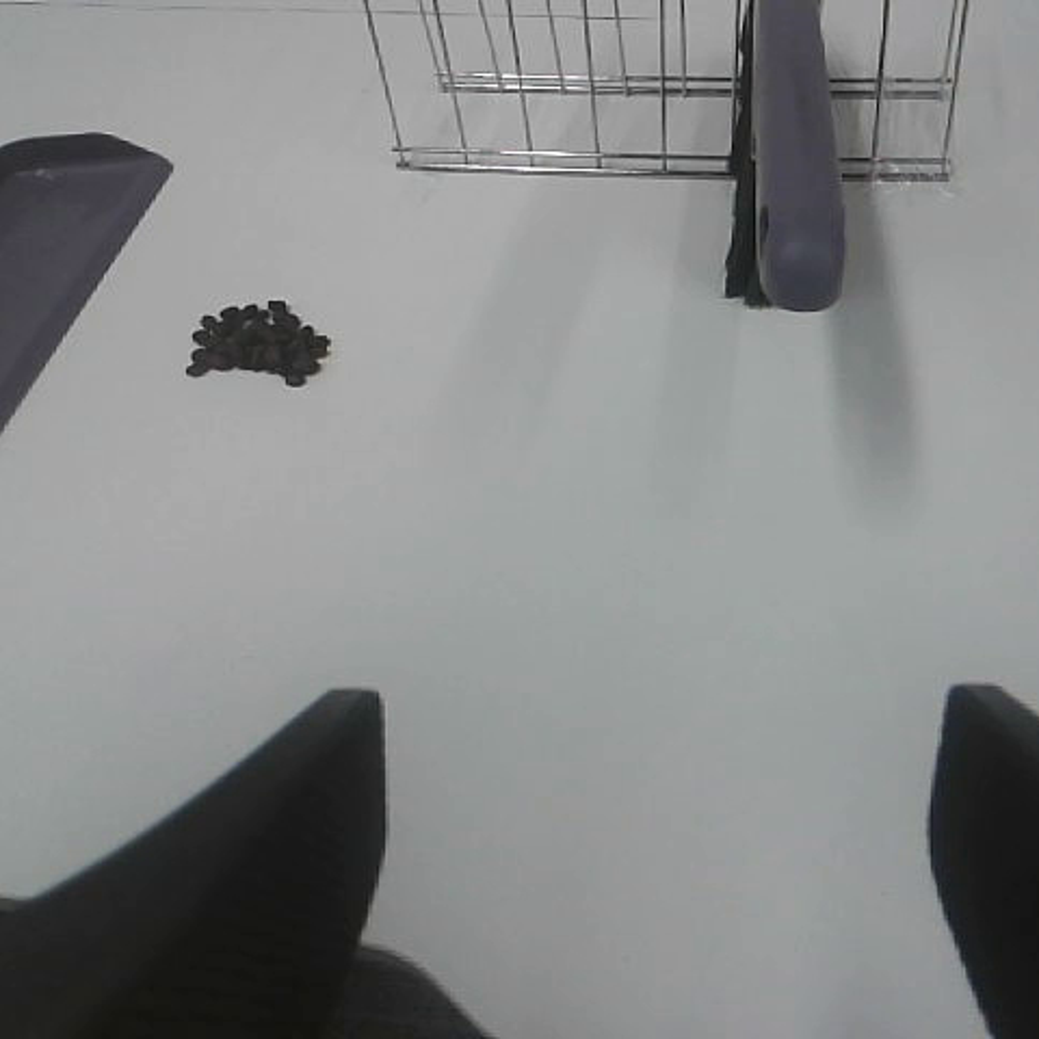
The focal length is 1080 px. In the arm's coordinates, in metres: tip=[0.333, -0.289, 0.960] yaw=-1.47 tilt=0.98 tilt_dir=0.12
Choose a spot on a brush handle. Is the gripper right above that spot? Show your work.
Brush handle: at (795, 174)
Going straight down, the gripper lands: below the image
Gap right in the image ≈ 0.046 m
Gap up in the image ≈ 0.234 m
Image right, in the arm's axes = (cos(yaw), sin(yaw)) = (cos(-1.47), sin(-1.47)) = (0.101, -0.995)
Image up, in the arm's axes = (-sin(yaw), cos(yaw)) = (0.995, 0.101)
Move = gap right × image right + gap up × image up = 0.046 × (0.101, -0.995) + 0.234 × (0.995, 0.101) = (0.237, -0.022) m
Target = tip + move = (0.333, -0.289) + (0.237, -0.022) = (0.570, -0.311) m
Length of the move = √(0.237² + (-0.022)²) = 0.238 m
Lined up (within 0.02 m)? 0.238 ≥ 0.02, so no
